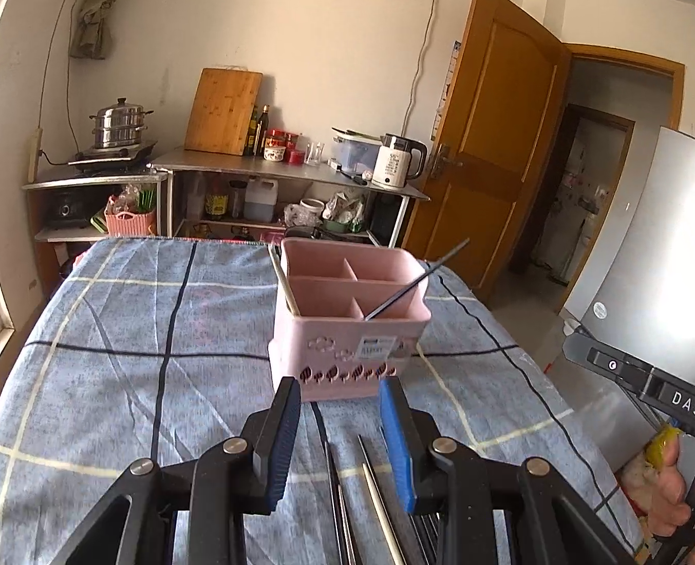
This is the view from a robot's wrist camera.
Relative to the camera, the spot at (575,204) is deeper than the spot at (449,64) by 150 cm.
Relative to the camera, the spot at (217,352) is deeper than the spot at (141,409) by 10 cm.
Relative to the camera, the spot at (518,271) is deeper than the spot at (353,150) by 169 cm.
